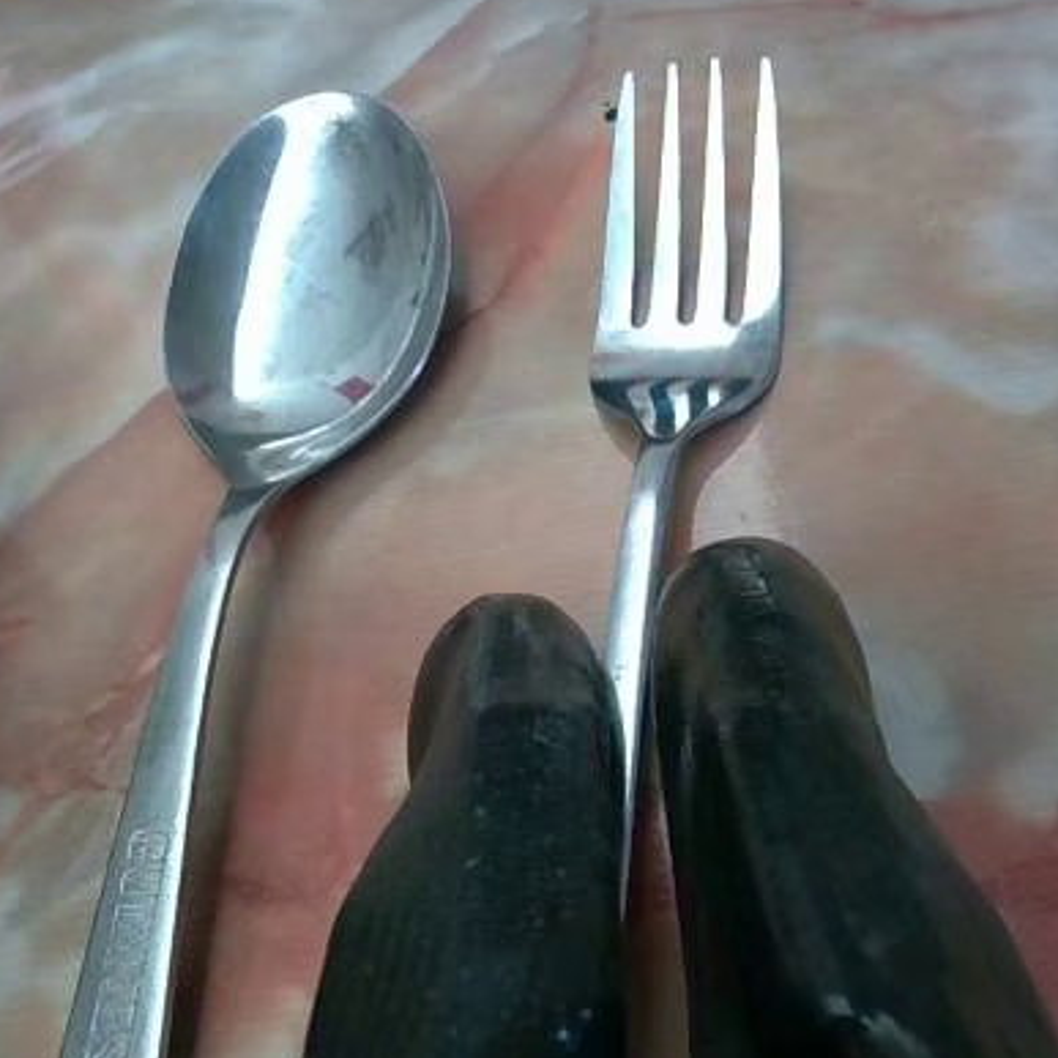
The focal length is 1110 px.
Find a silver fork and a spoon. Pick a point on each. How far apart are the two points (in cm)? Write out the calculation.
Silver fork: at (673, 375), depth ≈ 13.7 cm
Spoon: at (315, 252), depth ≈ 14.3 cm
Difference across the image ≈ 4.9 cm
Depth difference = 14.3 - 13.7 = 0.6 cm
Total distance = sqrt(difference across the image^2 + depth difference^2) = sqrt(4.9^2 + 0.6^2) = 4.9 cm
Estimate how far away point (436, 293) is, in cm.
14.5
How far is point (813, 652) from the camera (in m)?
0.090
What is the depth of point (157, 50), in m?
0.225
